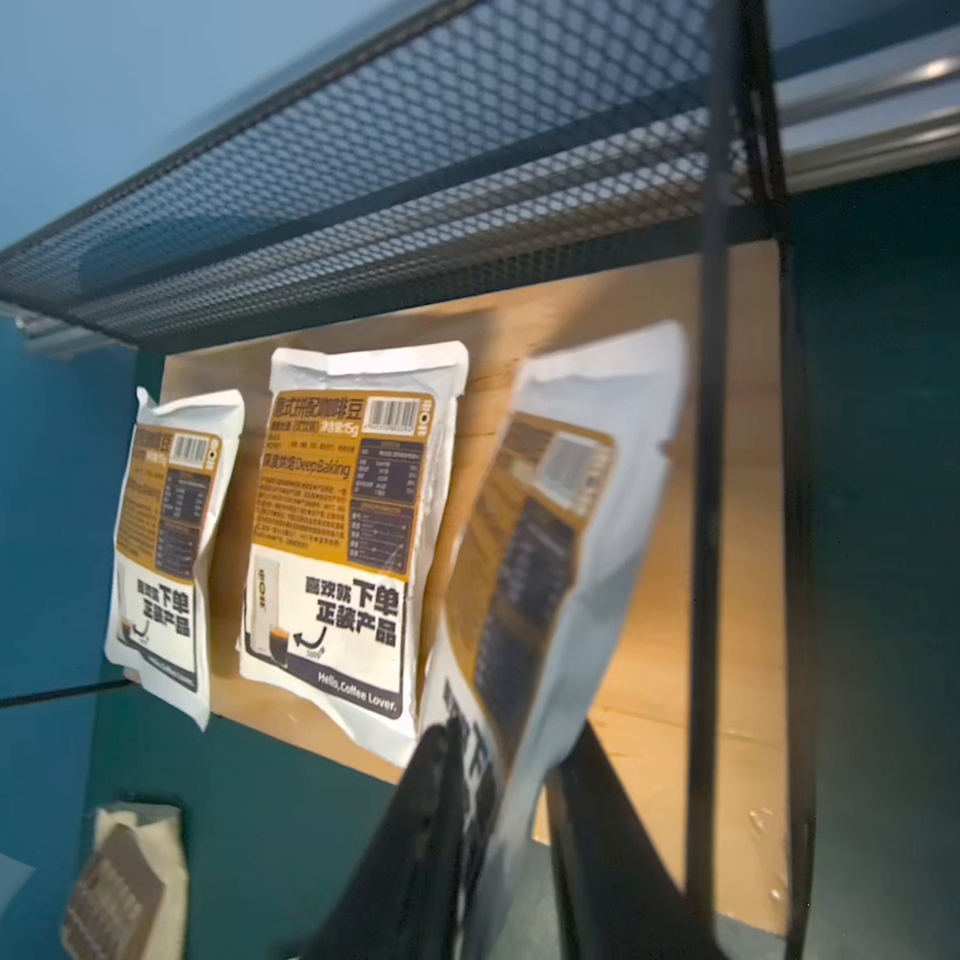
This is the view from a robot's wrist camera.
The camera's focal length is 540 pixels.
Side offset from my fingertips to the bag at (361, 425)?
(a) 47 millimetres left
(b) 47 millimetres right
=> a
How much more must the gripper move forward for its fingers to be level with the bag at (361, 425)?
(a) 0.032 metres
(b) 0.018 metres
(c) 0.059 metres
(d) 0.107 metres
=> d
